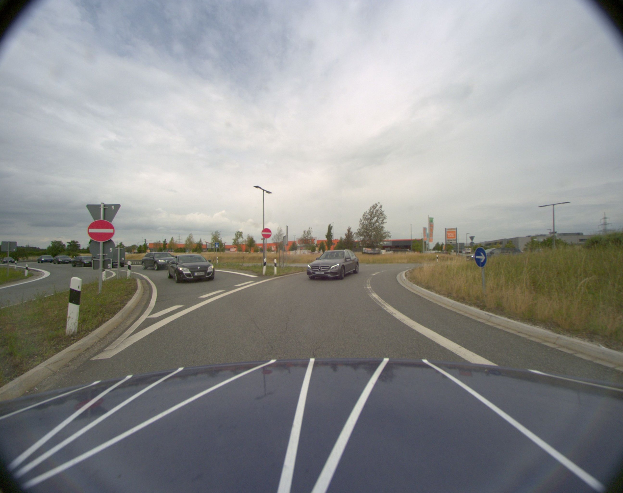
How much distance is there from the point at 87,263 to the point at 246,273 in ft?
91.5

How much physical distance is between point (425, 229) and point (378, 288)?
235 ft

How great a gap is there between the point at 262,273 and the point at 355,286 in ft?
27.1

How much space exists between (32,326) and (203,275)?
6516mm

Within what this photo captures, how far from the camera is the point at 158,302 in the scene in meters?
7.22

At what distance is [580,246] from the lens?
37.5 ft

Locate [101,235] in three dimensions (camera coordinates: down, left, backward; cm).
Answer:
(-44, 700, -725)

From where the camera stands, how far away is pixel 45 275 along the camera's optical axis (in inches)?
778

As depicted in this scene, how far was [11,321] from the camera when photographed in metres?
5.20

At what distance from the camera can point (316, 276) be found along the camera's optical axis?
10191mm

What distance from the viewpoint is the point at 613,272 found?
245 inches

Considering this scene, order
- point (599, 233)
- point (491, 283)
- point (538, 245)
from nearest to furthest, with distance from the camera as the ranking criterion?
1. point (491, 283)
2. point (599, 233)
3. point (538, 245)

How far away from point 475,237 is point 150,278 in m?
36.3

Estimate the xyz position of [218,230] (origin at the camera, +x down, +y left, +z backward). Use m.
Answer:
(-4.51, 23.40, -54.21)

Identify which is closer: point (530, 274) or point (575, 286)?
point (575, 286)

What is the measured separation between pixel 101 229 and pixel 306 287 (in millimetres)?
7382

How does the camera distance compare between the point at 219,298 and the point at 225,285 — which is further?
the point at 225,285

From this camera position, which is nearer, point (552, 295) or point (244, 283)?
point (552, 295)

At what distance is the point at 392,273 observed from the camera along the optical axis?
13.4 m

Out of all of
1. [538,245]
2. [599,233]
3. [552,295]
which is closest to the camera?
[552,295]

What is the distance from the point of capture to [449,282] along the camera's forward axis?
8374 millimetres

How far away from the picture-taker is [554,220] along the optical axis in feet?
84.5

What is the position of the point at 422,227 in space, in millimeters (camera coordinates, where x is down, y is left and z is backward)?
(-6951, -36111, -71653)
